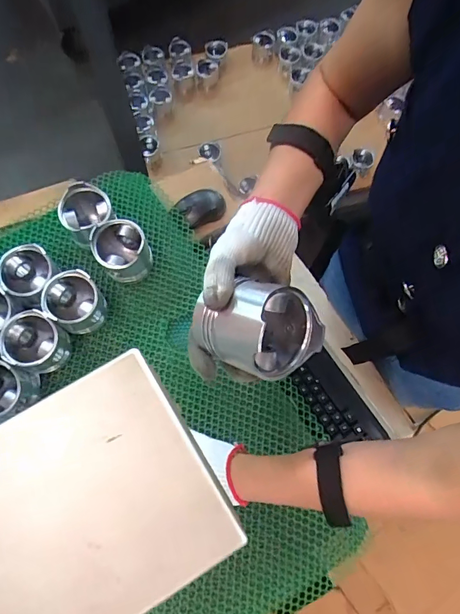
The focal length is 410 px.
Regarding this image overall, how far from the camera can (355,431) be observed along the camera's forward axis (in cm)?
67.3

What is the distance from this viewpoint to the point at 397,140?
0.32 metres

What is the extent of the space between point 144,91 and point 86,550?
160.5 cm

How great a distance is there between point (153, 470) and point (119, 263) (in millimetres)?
461

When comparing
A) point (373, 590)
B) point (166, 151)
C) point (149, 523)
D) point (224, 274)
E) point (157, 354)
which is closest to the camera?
point (149, 523)

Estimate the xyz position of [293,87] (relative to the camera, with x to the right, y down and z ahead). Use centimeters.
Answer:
(22.6, -77.9, 151.7)

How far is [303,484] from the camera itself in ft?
1.26

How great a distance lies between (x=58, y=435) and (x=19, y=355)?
461 mm

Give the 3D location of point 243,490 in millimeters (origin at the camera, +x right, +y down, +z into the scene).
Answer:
(14, 186, 409)

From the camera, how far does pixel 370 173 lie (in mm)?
1410

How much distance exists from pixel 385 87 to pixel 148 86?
128.5cm

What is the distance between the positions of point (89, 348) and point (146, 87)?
121.9cm

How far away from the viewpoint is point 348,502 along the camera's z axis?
0.36 meters

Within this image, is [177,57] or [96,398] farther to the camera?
[177,57]

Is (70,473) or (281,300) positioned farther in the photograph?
(281,300)

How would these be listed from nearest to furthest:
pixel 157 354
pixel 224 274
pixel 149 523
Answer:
pixel 149 523, pixel 224 274, pixel 157 354

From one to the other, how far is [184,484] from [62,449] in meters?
0.05

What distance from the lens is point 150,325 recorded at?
0.62 meters

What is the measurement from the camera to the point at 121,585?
0.15 m

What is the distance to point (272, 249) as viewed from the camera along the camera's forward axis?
37.8 centimetres

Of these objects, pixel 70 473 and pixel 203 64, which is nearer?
pixel 70 473

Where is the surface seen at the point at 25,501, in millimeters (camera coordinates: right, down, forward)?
(-84, 80, 163)

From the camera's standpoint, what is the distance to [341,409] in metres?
0.68
